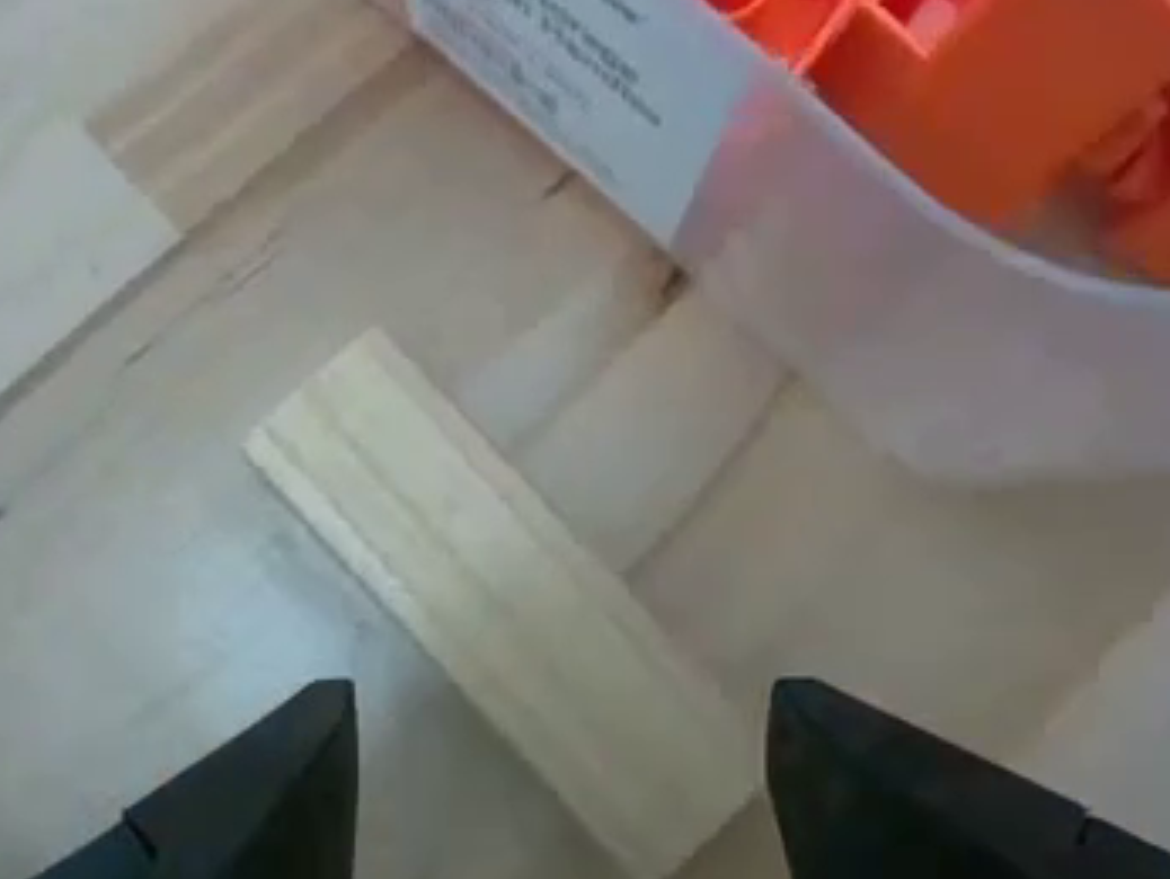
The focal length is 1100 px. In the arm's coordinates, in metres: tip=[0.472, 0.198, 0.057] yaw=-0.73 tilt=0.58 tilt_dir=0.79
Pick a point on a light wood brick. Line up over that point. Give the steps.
Light wood brick: pixel (512, 644)
Going straight down, the gripper lands at: (537, 749)
Gap right in the image ≈ -0.003 m
Gap up in the image ≈ 0.012 m
Image right, in the arm's axes = (cos(yaw), sin(yaw)) = (cos(-0.73), sin(-0.73)) = (0.745, -0.667)
Image up, in the arm's axes = (-sin(yaw), cos(yaw)) = (0.667, 0.745)
Move = gap right * image right + gap up * image up = -0.003 * (0.745, -0.667) + 0.012 * (0.667, 0.745) = (0.006, 0.011) m
Goal = tip + move = (0.472, 0.198) + (0.006, 0.011) = (0.478, 0.209) m
Length of the move = sqrt(0.006^2 + 0.011^2) = 0.013 m
Lined up already (within 0.02 m)? 0.013 < 0.02, so yes
